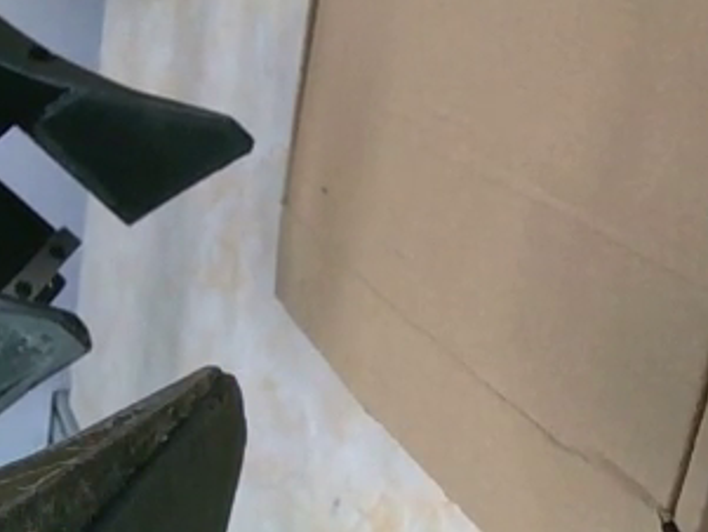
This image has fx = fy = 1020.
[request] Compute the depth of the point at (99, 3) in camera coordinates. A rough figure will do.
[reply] approx. 32 inches
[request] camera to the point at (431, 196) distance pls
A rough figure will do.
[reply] approx. 9 inches
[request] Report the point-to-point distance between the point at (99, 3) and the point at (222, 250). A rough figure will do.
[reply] approx. 16 inches
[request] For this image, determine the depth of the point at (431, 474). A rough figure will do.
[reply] approx. 9 inches
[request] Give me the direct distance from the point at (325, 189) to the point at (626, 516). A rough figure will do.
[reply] approx. 6 inches
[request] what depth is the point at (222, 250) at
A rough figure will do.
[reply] approx. 19 inches
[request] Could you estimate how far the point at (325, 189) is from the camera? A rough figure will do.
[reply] approx. 11 inches
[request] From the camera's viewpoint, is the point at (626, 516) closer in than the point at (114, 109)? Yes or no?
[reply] yes
